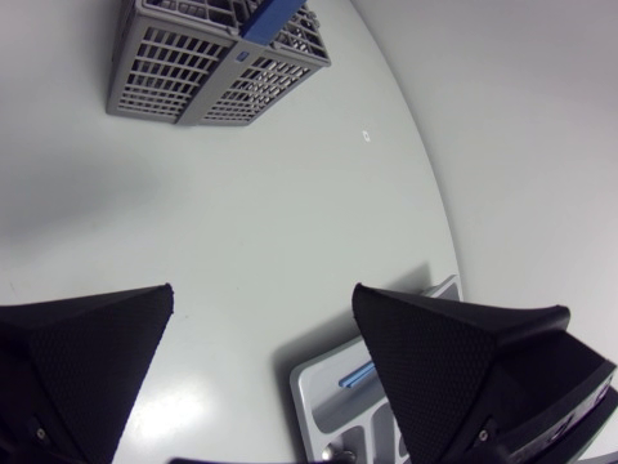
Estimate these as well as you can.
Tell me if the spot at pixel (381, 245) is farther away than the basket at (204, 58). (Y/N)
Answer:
Y.
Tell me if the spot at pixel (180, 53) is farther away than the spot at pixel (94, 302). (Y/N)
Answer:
Y.
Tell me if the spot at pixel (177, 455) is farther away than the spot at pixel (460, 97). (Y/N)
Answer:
N.
